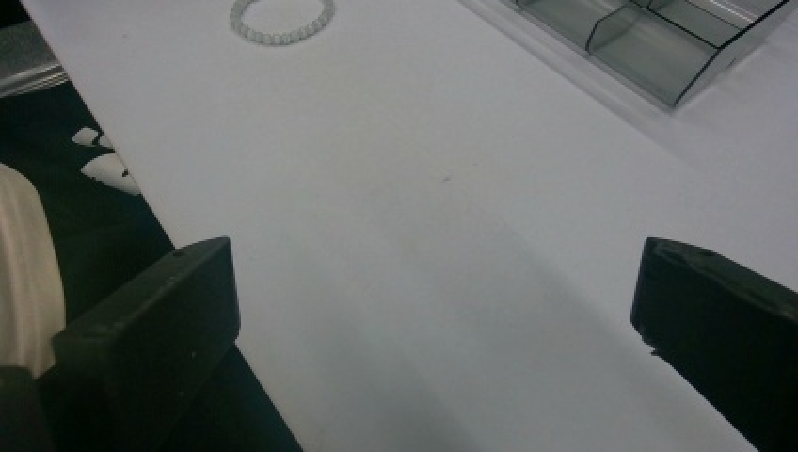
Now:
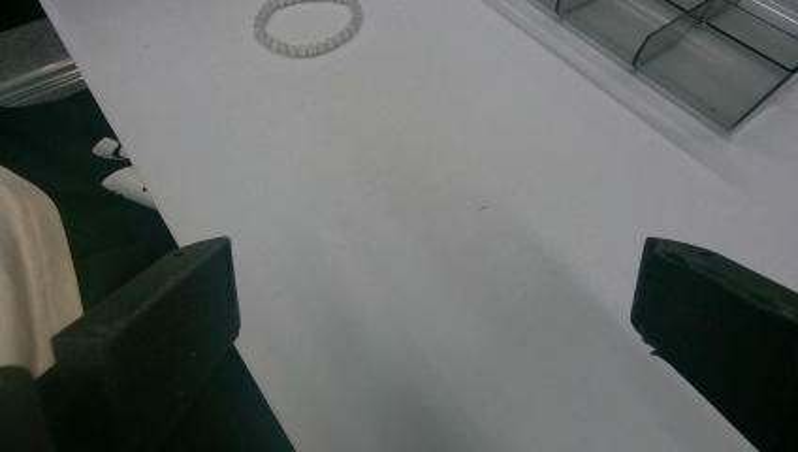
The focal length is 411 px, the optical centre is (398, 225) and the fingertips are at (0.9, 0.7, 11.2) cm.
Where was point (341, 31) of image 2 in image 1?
[313, 21]
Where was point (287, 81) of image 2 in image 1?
[262, 68]
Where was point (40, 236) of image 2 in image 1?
[19, 215]
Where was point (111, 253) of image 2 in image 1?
[92, 233]
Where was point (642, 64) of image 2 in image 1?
[595, 50]
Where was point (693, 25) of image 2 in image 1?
[641, 14]
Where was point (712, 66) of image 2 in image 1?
[657, 50]
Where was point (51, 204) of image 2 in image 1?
[31, 186]
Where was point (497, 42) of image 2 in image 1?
[461, 31]
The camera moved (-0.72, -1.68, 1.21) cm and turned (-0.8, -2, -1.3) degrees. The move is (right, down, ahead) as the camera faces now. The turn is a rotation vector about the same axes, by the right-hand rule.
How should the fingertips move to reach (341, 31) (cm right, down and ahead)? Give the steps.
Match in image 1: (313, 21)
Lens distortion: small
Corrected for the turn = (313, 21) rotated by (0.8, 2, 1.3) degrees = (332, 13)
Shift in y = 13 - 31 = -18 px
Pixels from centre = 13 - 225 = -212 px
Depth = (focal length * move down - pixels from centre * move ahead) / shift = (411 * (-1.68) - (-212) * 1.21) / (-18) = (-690.48 - (-256.52)) / (-18) = -433.96 / (-18) = 24.1 cm
Right of the camera = (x - centre x) * depth / focal length = (341 - 398) * 24.1 / 411 = -3.3 cm
Down from the camera = (y - centre y) * depth / focal length = (31 - 225) * 24.1 / 411 = -11.4 cm
Offset = (right, down, depth) - fingertips = (-3.3, -11.4, 24.1) - (0.9, 0.7, 11.2) = (-4.2, -12.1, 12.9) cm
Between the fingers? no
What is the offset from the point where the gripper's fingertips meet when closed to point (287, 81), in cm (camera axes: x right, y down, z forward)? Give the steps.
Match in image 1: (262, 68)
Lens distortion: small
Corrected for the turn = (262, 68) rotated by (0.8, 2, 1.3) degrees = (281, 60)
Shift in y = 60 - 81 = -21 px
Pixels from centre = 60 - 225 = -165 px
Depth = (focal length * move down - pixels from centre * move ahead) / shift = (411 * (-1.68) - (-165) * 1.21) / (-21) = (-690.48 - (-199.65)) / (-21) = -490.83 / (-21) = 23.4 cm
Right of the camera = (x - centre x) * depth / focal length = (287 - 398) * 23.4 / 411 = -6.3 cm
Down from the camera = (y - centre y) * depth / focal length = (81 - 225) * 23.4 / 411 = -8.2 cm
Offset = (right, down, depth) - fingertips = (-6.3, -8.2, 23.4) - (0.9, 0.7, 11.2) = (-7.2, -8.9, 12.2) cm
Between the fingers? no
